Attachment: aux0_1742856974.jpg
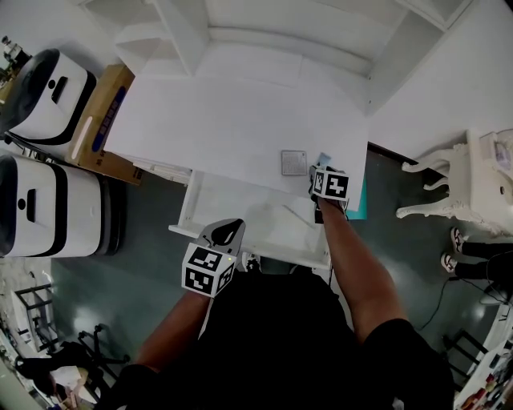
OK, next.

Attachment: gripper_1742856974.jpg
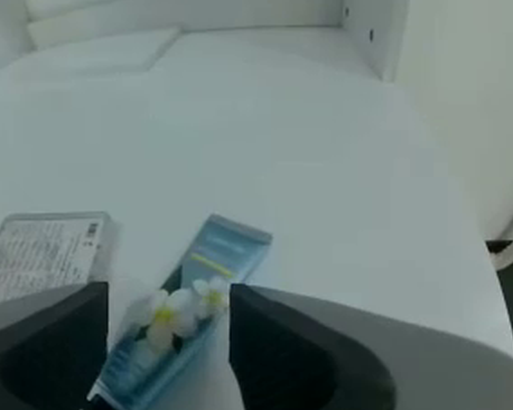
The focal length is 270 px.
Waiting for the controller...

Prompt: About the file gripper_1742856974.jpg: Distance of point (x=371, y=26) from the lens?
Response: 0.309 metres

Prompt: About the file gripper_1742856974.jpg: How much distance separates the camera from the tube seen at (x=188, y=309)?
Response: 0.116 metres

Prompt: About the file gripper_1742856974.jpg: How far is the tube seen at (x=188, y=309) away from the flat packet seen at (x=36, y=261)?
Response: 0.089 metres

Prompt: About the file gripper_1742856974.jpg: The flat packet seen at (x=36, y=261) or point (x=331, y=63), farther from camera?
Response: Point (x=331, y=63)

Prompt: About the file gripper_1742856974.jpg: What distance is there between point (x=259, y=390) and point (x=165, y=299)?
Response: 0.054 metres

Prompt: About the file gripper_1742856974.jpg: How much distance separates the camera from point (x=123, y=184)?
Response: 0.177 metres

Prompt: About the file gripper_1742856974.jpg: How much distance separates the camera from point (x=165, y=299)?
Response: 0.118 metres

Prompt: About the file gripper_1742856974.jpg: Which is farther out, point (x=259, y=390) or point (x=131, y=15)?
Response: Point (x=131, y=15)

